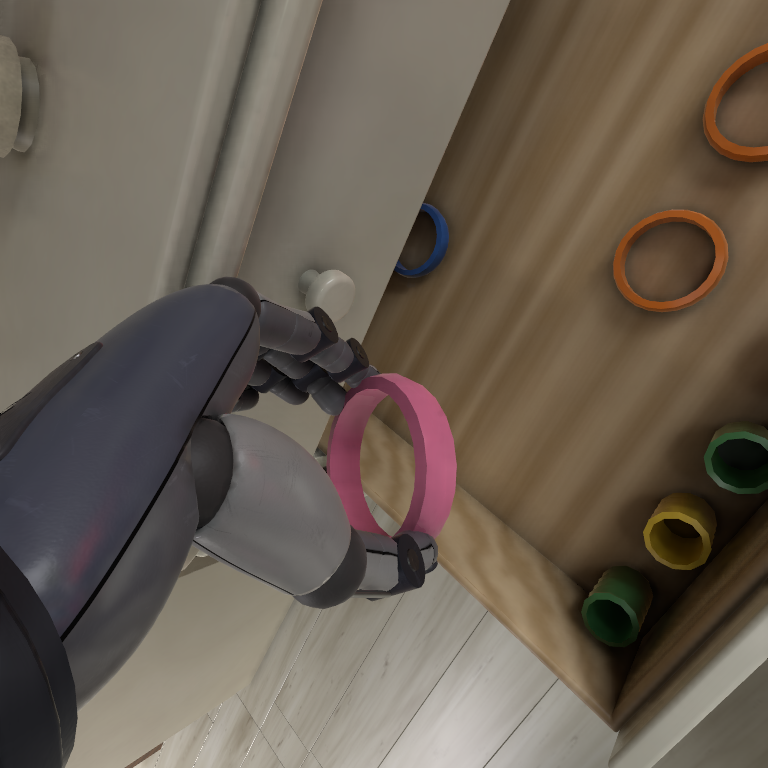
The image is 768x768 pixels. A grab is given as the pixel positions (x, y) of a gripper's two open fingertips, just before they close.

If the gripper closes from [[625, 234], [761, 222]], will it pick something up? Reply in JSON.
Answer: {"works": false, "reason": "slips"}

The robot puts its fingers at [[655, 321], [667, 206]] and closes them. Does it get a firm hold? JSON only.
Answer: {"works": true}

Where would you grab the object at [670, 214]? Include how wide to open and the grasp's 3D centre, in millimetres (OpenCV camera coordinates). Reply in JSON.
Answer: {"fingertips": [[619, 304], [726, 216]], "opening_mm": 90, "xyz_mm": [217, -92, 370]}

